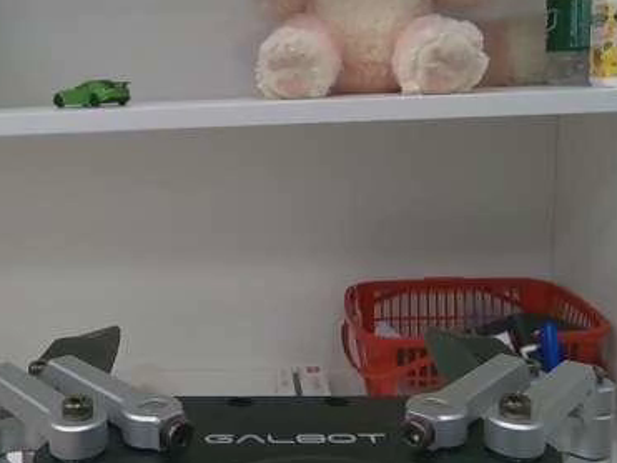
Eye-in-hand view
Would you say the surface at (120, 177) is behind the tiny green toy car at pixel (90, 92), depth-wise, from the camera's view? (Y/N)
Y
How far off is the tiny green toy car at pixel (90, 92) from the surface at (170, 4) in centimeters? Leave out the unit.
21.0
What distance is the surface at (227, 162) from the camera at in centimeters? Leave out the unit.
77.8
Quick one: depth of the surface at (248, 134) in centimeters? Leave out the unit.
76.8
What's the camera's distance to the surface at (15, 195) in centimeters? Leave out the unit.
78.0
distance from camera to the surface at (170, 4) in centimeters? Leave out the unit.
73.2
